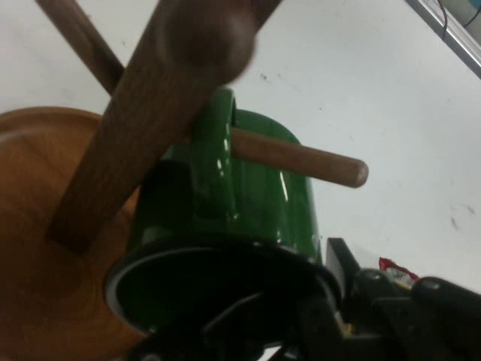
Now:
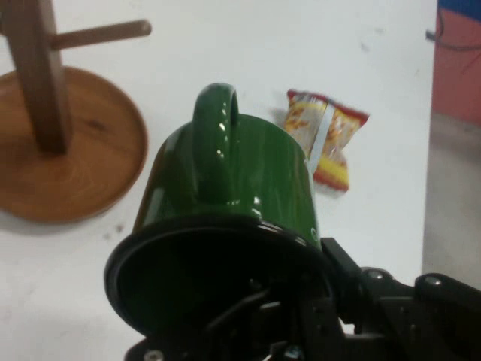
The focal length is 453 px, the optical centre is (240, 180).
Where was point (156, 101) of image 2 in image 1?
hidden
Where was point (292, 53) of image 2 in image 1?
[381, 204]
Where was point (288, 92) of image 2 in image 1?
[381, 260]
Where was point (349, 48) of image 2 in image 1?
[439, 221]
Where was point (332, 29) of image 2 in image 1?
[425, 191]
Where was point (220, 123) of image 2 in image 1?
moved
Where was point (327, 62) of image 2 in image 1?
[415, 230]
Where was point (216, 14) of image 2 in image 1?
[310, 126]
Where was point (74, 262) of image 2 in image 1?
out of view
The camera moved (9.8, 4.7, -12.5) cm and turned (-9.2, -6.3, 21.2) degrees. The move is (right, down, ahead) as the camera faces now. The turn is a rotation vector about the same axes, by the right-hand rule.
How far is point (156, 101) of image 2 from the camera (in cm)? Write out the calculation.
In image 1: hidden, so can't triangulate
Estimated depth ≈ 44.0 cm
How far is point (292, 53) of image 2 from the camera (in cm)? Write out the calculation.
In image 1: (381, 204)
Lens distortion: small
With the camera's turn undone = (381, 204) rotated by (9.2, 6.3, -21.2) degrees = (425, 67)
Shift in x = 425 - 292 = 133 px
Pixels from centre = 425 - 240 = 185 px
Depth = (focal length * move right - pixels from centre * move ahead) / shift = (453 * 9.8 - 185 * (-12.5)) / 133 = (4439.4 - (-2312.5)) / 133 = 6751.9 / 133 = 50.8 cm
